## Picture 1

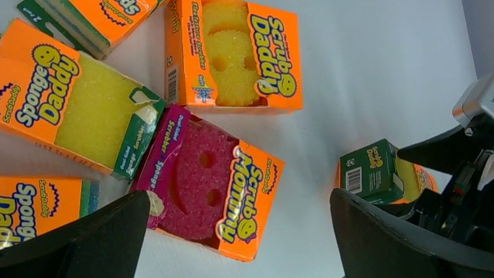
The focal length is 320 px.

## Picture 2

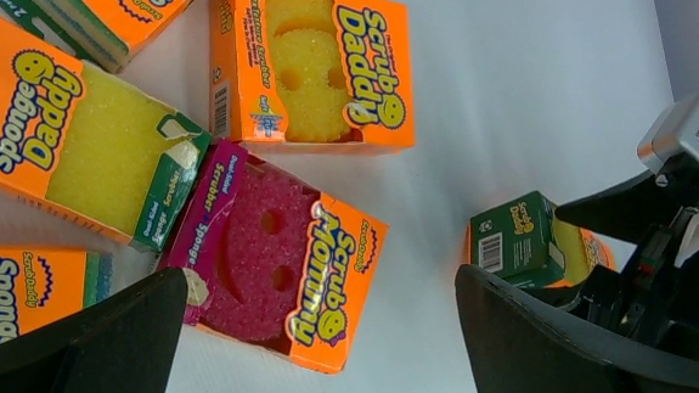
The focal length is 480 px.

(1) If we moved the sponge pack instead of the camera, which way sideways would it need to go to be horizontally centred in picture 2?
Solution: Right
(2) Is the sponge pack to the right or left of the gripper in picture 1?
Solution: Left
